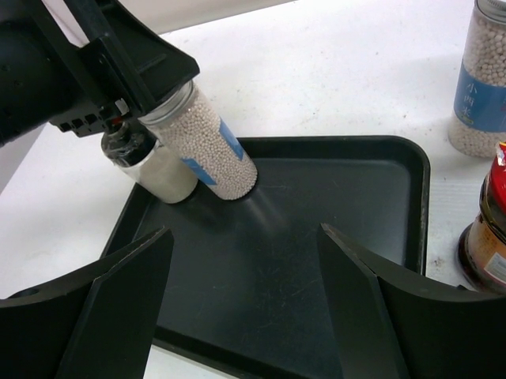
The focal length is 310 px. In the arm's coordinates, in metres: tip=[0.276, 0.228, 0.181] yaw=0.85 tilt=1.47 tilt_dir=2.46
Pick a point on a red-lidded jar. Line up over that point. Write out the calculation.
Red-lidded jar: at (482, 244)
Going straight down, the gripper lands at: (321, 306)
Gap right in the image ~ 0.118 m
Gap up in the image ~ 0.010 m
Image right, in the arm's axes = (cos(yaw), sin(yaw)) = (cos(0.85), sin(0.85)) = (0.660, 0.751)
Image up, in the arm's axes = (-sin(yaw), cos(yaw)) = (-0.751, 0.660)
Move = gap right * image right + gap up * image up = 0.118 * (0.660, 0.751) + 0.010 * (-0.751, 0.660) = (0.070, 0.095) m
Target = tip + move = (0.276, 0.228) + (0.070, 0.095) = (0.346, 0.323) m
Distance to move = sqrt(0.070**2 + 0.095**2) = 0.118 m
Lined up already (within 0.02 m)? 0.118 >= 0.02, so no
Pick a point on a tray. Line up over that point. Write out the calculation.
Tray: at (243, 312)
Going straight down, the gripper lands at: (321, 306)
Gap right in the image ~ -0.075 m
Gap up in the image ~ 0.002 m
Image right, in the arm's axes = (cos(yaw), sin(yaw)) = (cos(0.85), sin(0.85)) = (0.660, 0.751)
Image up, in the arm's axes = (-sin(yaw), cos(yaw)) = (-0.751, 0.660)
Move = gap right * image right + gap up * image up = -0.075 * (0.660, 0.751) + 0.002 * (-0.751, 0.660) = (-0.051, -0.055) m
Target = tip + move = (0.276, 0.228) + (-0.051, -0.055) = (0.225, 0.173) m
Distance to move = sqrt((-0.051)**2 + (-0.055)**2) = 0.075 m
Lined up already (within 0.02 m)? 0.075 >= 0.02, so no
